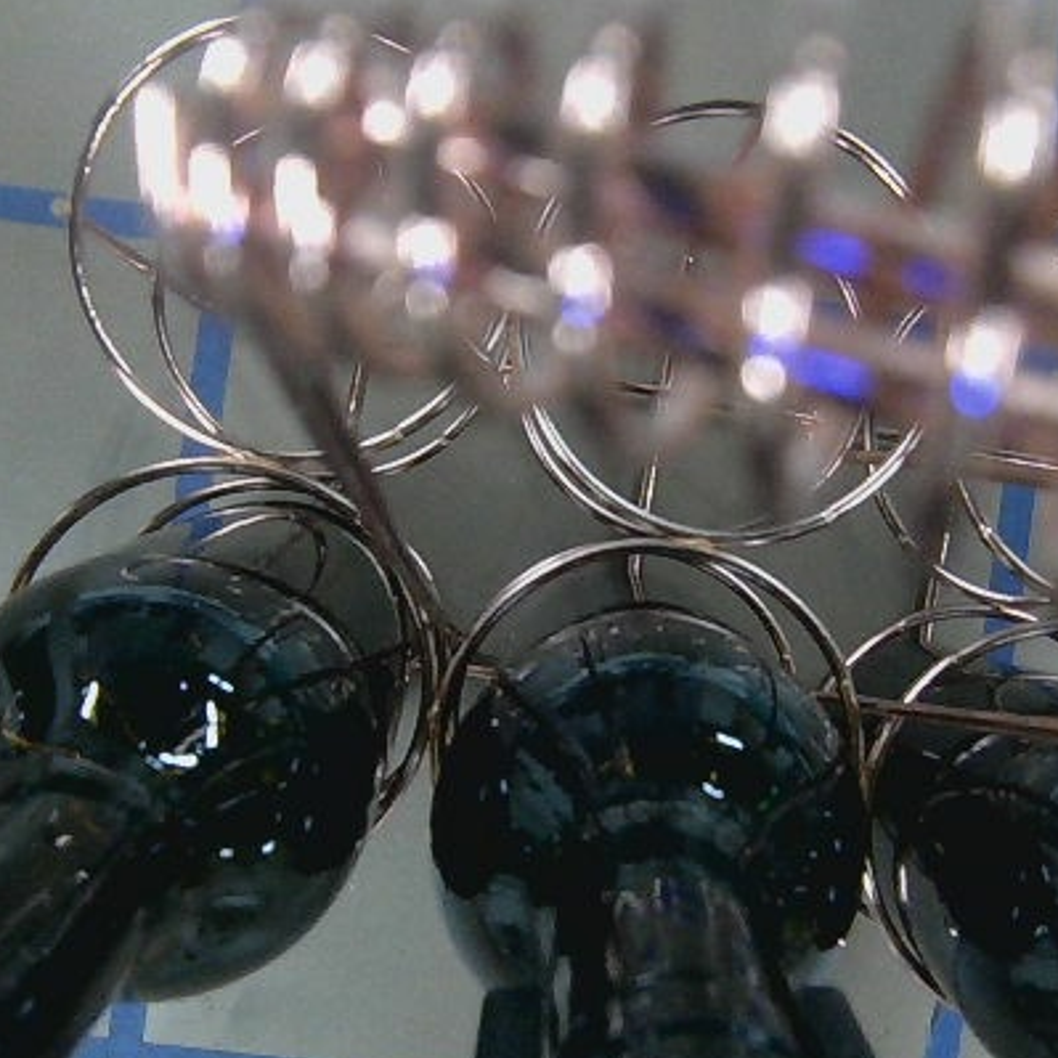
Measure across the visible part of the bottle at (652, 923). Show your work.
Real span ≈ 6.1 cm
Endpoints: (472, 927), (848, 920)
Span in the image = sqrt((848 - 472)^2 + (927 - 920)^2) = 376 px
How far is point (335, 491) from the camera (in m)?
0.330
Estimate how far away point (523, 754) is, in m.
0.197
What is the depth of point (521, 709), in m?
0.202
